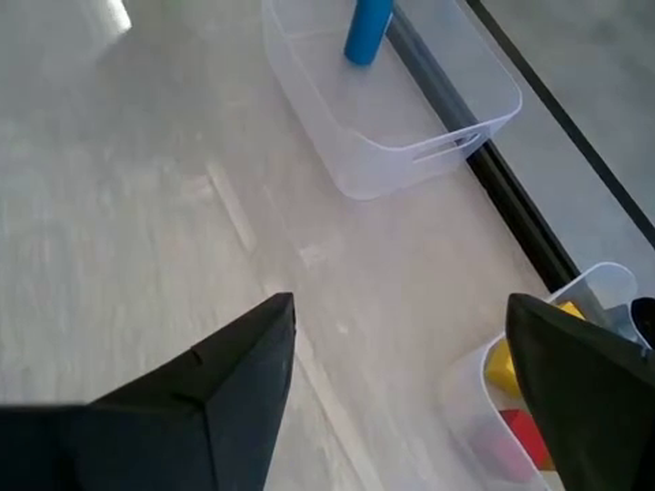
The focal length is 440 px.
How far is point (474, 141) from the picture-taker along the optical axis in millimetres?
321

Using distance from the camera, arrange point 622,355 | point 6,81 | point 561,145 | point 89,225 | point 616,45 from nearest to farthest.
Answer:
1. point 622,355
2. point 89,225
3. point 6,81
4. point 561,145
5. point 616,45

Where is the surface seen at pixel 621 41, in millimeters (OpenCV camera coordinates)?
(1377, -956, 1962)

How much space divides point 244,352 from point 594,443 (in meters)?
0.06

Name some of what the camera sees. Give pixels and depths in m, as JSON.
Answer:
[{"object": "blue cylinder", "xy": [367, 30], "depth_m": 0.375}]

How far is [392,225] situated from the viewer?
343mm

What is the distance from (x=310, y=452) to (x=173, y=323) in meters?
0.12

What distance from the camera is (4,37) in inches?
13.75

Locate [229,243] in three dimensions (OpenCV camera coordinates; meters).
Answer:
(-0.067, -0.001, 0.313)

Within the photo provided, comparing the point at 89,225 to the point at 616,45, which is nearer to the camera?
the point at 89,225

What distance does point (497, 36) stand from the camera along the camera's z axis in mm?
1799

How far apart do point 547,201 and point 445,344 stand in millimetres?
1370

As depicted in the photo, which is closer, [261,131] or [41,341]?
[41,341]

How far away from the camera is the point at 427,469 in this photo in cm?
27.4

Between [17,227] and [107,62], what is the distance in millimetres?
149

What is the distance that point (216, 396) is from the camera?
0.208 ft

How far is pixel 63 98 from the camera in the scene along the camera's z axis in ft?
1.10

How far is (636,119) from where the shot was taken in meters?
1.76
